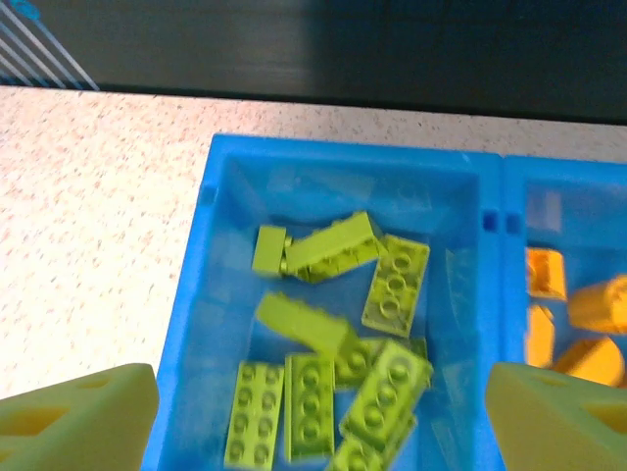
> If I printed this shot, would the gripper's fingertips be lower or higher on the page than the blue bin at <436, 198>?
Lower.
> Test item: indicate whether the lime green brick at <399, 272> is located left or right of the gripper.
Right.
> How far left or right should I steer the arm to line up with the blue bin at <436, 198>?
Right by 6.9cm.
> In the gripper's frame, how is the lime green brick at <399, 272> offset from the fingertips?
Right by 5.7cm / down by 6.7cm / forward by 16.2cm.
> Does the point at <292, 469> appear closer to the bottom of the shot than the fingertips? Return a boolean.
True.
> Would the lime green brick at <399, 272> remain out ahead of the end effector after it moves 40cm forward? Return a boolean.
False
